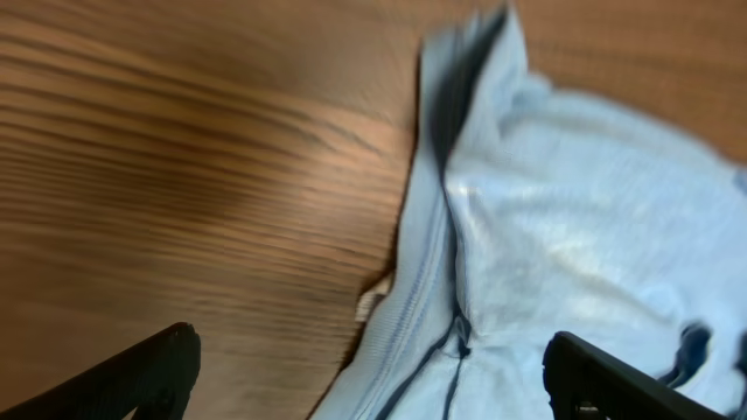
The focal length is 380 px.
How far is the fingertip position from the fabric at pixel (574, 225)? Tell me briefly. 116 mm away.
